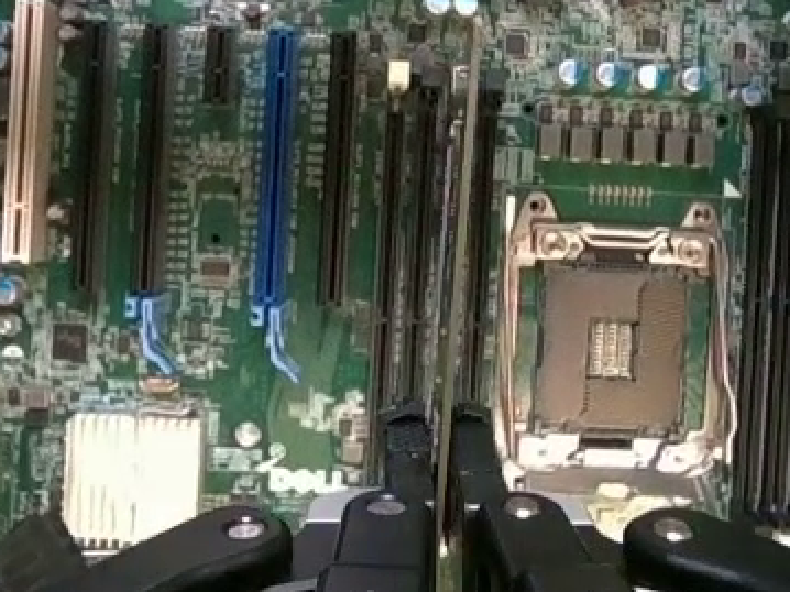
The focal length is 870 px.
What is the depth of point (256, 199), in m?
0.290
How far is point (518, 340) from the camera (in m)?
0.290
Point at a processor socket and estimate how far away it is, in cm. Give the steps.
Location: (612, 340)
Edge pixels: (606, 437), (618, 270)
Size in the image = sqrt((618 - 606)**2 + (437 - 270)**2) = 167 px
Actual size ~ 5.6 cm
Distance = focal length * actual size / size in the image = 870 * 5.6 / 167 = 29.2 cm
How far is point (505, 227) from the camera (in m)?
0.290
